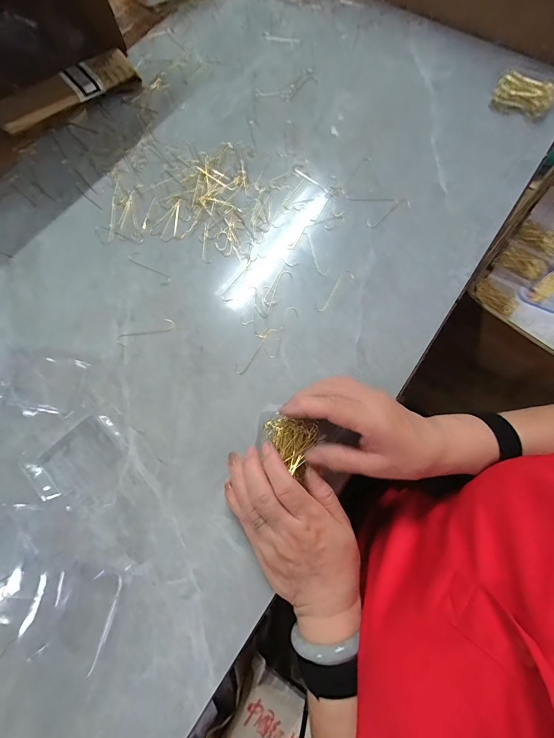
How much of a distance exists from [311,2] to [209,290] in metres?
0.574

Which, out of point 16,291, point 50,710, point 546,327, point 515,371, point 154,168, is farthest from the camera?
point 546,327

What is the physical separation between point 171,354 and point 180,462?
0.376ft

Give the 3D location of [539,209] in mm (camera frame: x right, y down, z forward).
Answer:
(503, -307, 655)

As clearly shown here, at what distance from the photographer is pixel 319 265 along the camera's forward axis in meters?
0.401

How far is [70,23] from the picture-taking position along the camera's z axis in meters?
0.480

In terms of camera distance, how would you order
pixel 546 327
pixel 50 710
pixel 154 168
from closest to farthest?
pixel 50 710
pixel 154 168
pixel 546 327

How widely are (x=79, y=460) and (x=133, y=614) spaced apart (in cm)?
14.9

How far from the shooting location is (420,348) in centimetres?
36.0

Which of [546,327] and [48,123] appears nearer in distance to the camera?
[48,123]

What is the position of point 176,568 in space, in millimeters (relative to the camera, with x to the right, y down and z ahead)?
(-90, 180, 307)

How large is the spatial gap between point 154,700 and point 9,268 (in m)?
0.468

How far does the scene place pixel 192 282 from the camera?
0.395m

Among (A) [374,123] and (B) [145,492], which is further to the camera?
(A) [374,123]

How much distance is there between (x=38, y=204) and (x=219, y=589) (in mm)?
499

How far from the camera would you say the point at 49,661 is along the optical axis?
11.42 inches

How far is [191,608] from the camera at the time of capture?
0.298 meters

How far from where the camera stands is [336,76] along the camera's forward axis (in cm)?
50.2

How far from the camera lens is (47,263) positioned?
1.341ft

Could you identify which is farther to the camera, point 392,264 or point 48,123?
point 48,123

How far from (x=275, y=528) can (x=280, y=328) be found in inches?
7.89

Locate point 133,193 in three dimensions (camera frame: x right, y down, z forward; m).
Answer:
(-0.185, -0.226, 0.439)

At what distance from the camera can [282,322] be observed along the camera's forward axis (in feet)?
1.239
